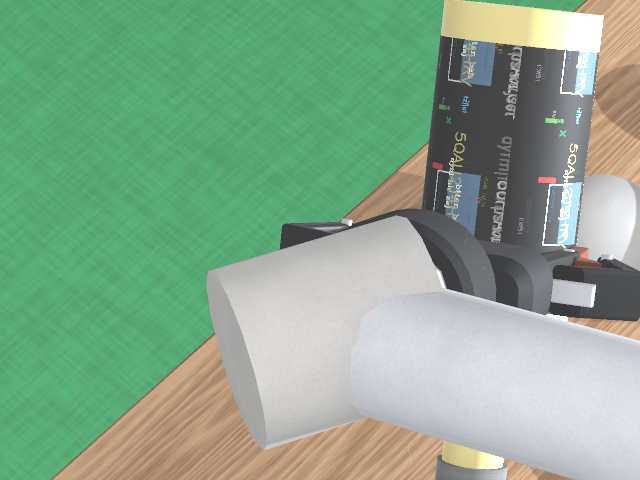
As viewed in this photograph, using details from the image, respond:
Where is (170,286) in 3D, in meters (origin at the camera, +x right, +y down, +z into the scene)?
(-0.146, 0.046, 2.138)

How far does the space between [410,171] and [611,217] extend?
142mm

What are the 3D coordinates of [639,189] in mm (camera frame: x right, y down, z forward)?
(171, -27, 1166)

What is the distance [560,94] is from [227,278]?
0.870 feet

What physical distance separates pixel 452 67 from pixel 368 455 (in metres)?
0.316

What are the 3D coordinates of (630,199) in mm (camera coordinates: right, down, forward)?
(164, -21, 1155)

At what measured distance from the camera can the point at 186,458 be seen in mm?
1139

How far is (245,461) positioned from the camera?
1.138m

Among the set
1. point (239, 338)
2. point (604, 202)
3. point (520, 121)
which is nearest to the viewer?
point (239, 338)

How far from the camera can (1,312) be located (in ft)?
6.953

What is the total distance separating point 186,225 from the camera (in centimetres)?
217.8

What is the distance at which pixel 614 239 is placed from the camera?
3.760 feet

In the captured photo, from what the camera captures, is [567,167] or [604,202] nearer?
[567,167]

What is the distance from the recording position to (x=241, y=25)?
91.36 inches

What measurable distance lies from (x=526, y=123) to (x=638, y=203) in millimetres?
297

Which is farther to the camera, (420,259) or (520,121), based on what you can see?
(520,121)

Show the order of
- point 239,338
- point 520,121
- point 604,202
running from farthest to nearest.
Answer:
1. point 604,202
2. point 520,121
3. point 239,338

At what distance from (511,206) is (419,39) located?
1450mm

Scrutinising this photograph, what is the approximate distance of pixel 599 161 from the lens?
1248mm

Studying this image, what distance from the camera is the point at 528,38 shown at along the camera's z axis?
869mm

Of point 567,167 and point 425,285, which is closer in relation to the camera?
point 425,285

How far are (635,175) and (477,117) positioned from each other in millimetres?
384

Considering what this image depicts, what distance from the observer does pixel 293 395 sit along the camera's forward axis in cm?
64.2
